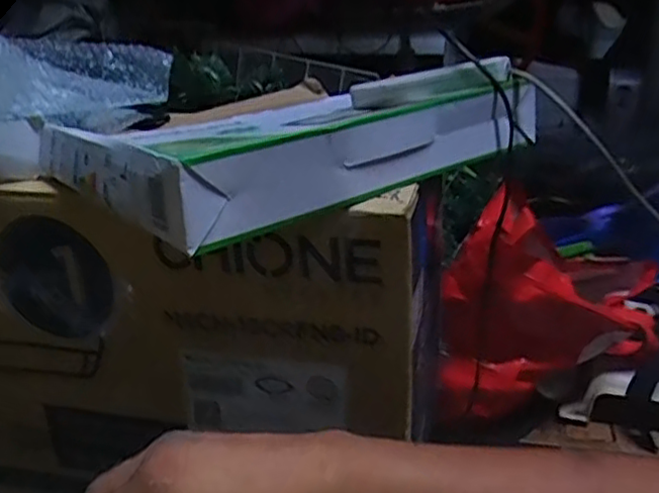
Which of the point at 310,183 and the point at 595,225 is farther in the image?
the point at 595,225

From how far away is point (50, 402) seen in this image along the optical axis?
66.3 cm

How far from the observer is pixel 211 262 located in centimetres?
54.3

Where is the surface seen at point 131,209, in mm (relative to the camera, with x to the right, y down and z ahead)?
(-134, -25, 457)

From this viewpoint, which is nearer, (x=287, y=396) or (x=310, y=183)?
(x=310, y=183)

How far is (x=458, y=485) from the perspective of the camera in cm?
36.4

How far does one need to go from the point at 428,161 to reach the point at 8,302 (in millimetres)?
401

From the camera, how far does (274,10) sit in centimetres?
137.0

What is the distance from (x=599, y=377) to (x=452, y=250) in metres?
0.30

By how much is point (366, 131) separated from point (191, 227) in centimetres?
15.0

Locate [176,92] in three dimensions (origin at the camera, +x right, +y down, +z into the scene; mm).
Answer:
(-198, -200, 875)

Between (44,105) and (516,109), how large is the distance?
416 millimetres

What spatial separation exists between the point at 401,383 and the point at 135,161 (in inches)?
10.96

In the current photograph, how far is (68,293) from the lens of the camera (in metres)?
0.60

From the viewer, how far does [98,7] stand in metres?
1.34

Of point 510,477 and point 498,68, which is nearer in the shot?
point 510,477

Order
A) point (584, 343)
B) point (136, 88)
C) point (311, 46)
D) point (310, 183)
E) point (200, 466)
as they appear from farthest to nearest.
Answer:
point (311, 46), point (584, 343), point (136, 88), point (310, 183), point (200, 466)

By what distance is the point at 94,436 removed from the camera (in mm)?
667

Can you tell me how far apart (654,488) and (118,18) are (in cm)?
137.3

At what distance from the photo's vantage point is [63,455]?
0.69 m

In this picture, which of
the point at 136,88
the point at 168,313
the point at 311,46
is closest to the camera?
the point at 168,313

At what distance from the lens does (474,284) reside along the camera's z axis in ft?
2.96

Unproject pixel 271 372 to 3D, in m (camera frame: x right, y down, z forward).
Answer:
(-0.050, 0.108, 0.579)
